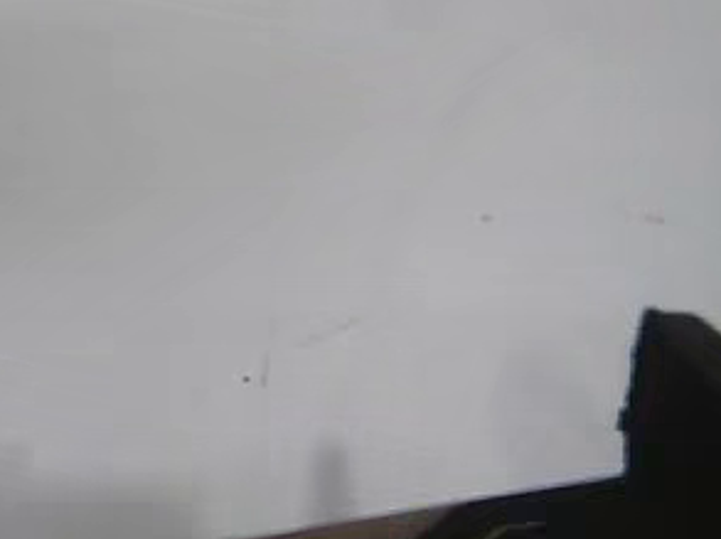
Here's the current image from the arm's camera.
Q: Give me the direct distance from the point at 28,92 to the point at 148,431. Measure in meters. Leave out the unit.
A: 0.091
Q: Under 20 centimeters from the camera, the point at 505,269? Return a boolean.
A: False
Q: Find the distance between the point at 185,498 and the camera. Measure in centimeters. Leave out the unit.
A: 30.2
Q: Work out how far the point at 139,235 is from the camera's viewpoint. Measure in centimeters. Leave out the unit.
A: 31.3
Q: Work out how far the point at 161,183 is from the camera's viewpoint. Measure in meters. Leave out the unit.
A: 0.316
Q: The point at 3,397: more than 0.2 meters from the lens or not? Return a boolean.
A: True
